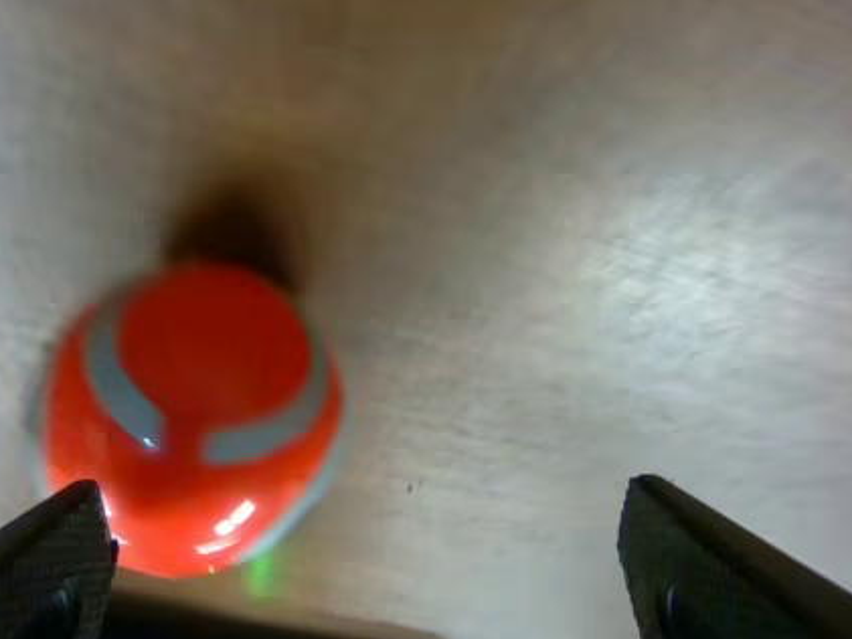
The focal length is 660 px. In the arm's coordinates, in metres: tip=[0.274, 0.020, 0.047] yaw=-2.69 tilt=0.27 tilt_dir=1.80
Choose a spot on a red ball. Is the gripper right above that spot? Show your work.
Red ball: at (193, 387)
Spot straight below the gripper: (386, 259)
Offset right in the picture ≈ -0.031 m
Offset up in the picture ≈ 0.001 m
Picture right, in the arm's axes = (cos(yaw), sin(yaw)) = (cos(-2.69), sin(-2.69)) = (-0.900, -0.436)
Picture up, in the arm's axes = (-sin(yaw), cos(yaw)) = (0.436, -0.900)
Move = offset right * picture right + offset up * picture up = -0.031 * (-0.900, -0.436) + 0.001 * (0.436, -0.900) = (0.028, 0.013) m
Target = tip + move = (0.274, 0.020) + (0.028, 0.013) = (0.302, 0.033) m
Distance to move = sqrt(0.028^2 + 0.013^2) = 0.031 m
Lined up (within 0.02 m)? 0.031 >= 0.02, so no
